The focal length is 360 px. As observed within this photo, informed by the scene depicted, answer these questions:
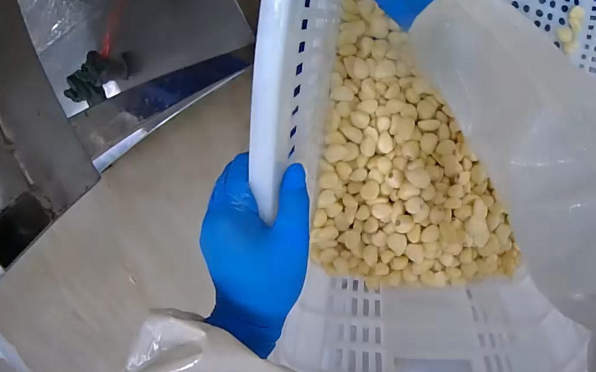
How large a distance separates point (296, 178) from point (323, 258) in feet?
0.936

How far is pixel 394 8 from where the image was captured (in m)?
0.338

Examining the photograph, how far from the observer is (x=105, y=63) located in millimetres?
720

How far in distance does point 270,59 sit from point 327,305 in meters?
0.353

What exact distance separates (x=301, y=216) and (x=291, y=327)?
0.759 feet

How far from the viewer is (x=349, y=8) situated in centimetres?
43.1

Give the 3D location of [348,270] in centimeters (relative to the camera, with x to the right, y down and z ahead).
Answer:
(7.1, 12.1, 49.8)

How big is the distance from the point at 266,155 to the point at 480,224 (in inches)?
14.02

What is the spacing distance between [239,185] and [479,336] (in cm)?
38.5

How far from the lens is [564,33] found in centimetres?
38.5

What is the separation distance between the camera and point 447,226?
44.8 cm

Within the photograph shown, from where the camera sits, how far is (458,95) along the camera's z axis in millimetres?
294

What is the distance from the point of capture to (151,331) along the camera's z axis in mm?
228

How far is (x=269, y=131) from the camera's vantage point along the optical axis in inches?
8.42

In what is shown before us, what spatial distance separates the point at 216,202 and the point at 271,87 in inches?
3.48

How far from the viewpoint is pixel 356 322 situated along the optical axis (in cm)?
43.8

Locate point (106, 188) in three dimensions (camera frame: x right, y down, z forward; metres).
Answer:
(-0.715, 0.004, 1.187)

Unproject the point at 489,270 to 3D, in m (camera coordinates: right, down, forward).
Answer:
(0.299, 0.135, 0.495)
